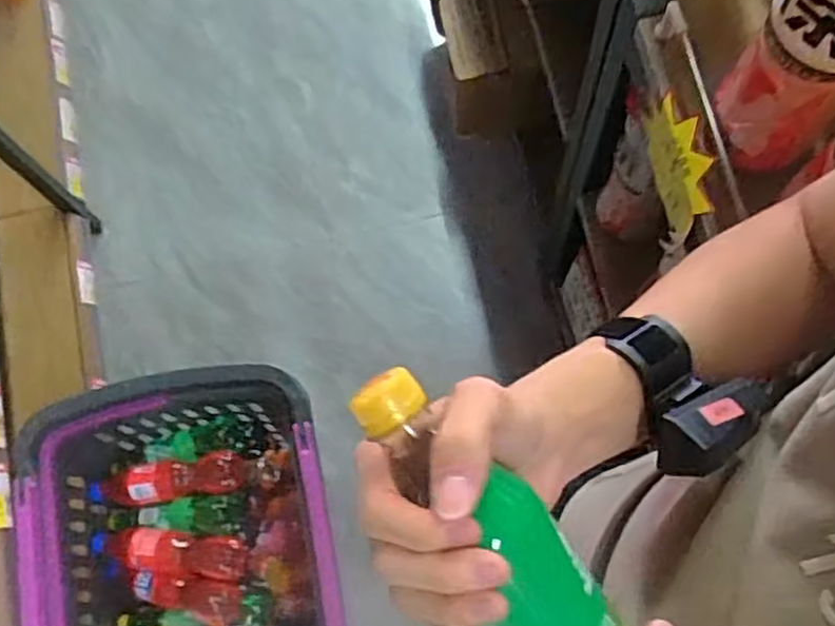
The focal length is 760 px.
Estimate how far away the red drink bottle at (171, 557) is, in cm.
117.8
